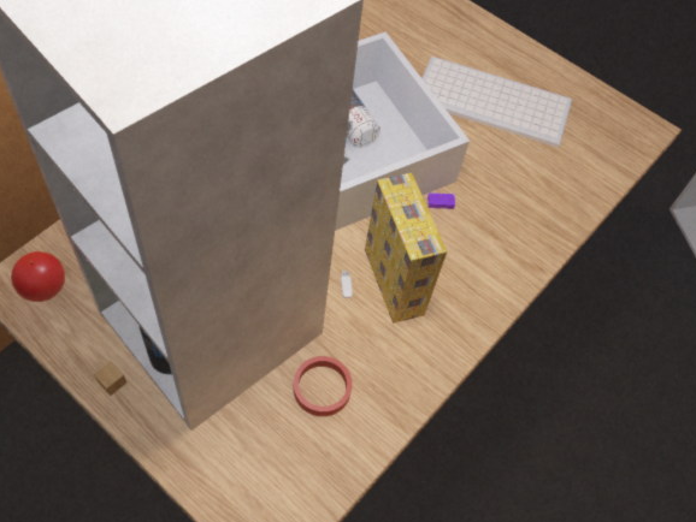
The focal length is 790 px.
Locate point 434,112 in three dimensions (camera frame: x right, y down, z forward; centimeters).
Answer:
(15.8, -27.2, 143.7)

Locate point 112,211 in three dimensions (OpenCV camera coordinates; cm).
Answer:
(-25.3, -5.4, 83.7)

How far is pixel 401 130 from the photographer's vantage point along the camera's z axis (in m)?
1.541

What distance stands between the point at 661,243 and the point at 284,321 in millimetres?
1675

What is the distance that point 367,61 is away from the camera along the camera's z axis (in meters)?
1.541

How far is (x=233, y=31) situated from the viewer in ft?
2.209

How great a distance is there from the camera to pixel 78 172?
860 mm

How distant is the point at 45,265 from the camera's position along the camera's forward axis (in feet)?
4.075

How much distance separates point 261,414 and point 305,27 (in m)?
0.705

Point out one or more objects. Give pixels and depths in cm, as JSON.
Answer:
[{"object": "block", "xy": [441, 201], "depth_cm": 144.6}, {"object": "box", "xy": [403, 248], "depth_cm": 116.6}, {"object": "keyboard", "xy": [499, 101], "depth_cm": 158.3}]

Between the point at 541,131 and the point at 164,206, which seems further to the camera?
the point at 541,131

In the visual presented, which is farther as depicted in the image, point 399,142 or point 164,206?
point 399,142

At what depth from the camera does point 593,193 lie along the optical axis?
150.2 centimetres

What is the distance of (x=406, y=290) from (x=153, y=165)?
0.629m

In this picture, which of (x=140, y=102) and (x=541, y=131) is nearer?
(x=140, y=102)

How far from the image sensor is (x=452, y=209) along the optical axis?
4.772 ft

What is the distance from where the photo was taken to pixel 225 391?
1.180 m

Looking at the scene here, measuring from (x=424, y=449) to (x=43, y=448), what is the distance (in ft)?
3.157
